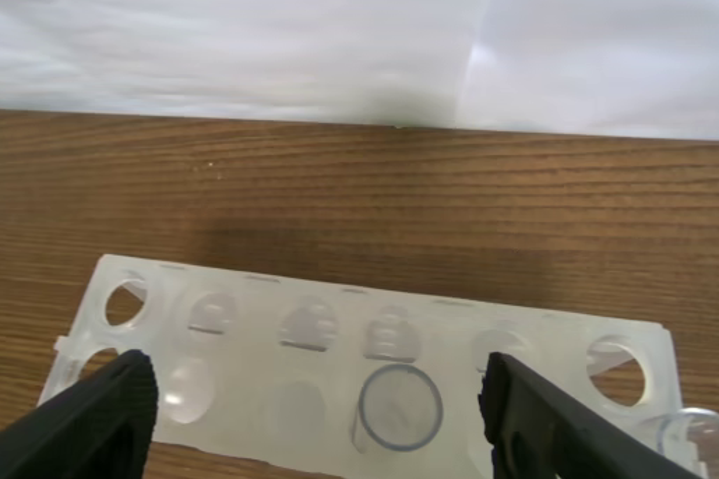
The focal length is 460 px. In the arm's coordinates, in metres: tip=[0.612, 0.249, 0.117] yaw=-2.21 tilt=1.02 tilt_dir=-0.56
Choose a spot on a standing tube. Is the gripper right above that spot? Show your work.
Standing tube: at (398, 407)
Where the gripper would land: (332, 411)
Gap right in the picture ~ 0.019 m
Gap up in the picture ~ 0.001 m
Picture right, in the arm's axes = (cos(yaw), sin(yaw)) = (cos(-2.21), sin(-2.21)) = (-0.597, -0.803)
Picture up, in the arm's axes = (-sin(yaw), cos(yaw)) = (0.803, -0.597)
Move = gap right * picture right + gap up * picture up = 0.019 * (-0.597, -0.803) + 0.001 * (0.803, -0.597) = (-0.011, -0.016) m
New position = tip + move = (0.612, 0.249) + (-0.011, -0.016) = (0.601, 0.233) m
Distance to move = sqrt((-0.011)**2 + (-0.016)**2) = 0.019 m
Lined up (within 0.02 m)? 0.019 < 0.02, so yes
